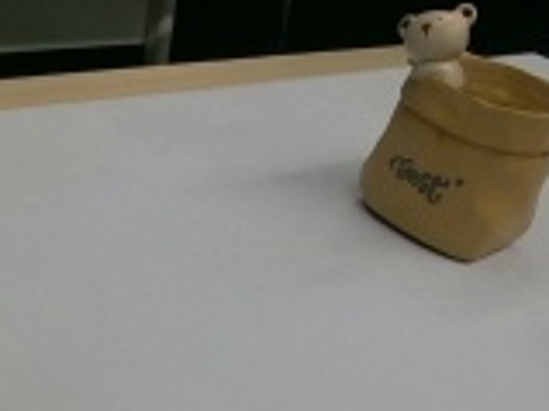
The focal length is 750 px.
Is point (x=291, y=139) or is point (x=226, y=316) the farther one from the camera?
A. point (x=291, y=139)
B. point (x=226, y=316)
A. point (x=291, y=139)
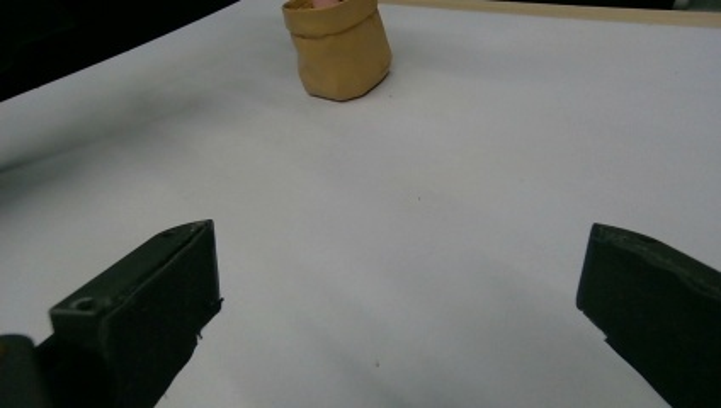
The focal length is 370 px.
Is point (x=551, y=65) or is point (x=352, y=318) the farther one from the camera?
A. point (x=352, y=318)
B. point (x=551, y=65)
B. point (x=551, y=65)
